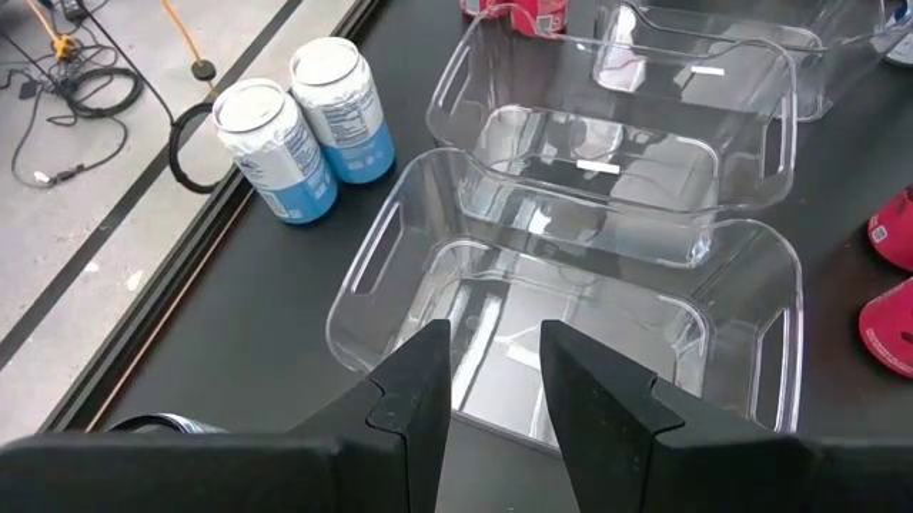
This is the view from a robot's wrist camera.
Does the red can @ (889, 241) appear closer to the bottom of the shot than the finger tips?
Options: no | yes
no
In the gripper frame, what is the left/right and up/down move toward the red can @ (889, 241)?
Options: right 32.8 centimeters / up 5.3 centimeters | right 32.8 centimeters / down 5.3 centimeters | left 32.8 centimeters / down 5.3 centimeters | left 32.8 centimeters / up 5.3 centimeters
right 32.8 centimeters / down 5.3 centimeters
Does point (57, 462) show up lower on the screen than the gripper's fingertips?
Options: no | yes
yes
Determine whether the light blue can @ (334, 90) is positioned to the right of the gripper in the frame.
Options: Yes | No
No
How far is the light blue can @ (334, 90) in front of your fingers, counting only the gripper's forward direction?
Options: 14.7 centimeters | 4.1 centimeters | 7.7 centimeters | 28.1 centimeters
28.1 centimeters
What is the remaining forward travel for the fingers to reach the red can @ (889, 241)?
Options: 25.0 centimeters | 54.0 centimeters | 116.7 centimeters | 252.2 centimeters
25.0 centimeters
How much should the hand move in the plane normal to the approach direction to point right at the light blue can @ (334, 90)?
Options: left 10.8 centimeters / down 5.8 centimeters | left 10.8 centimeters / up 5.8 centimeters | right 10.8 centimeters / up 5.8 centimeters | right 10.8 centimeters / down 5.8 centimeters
left 10.8 centimeters / up 5.8 centimeters
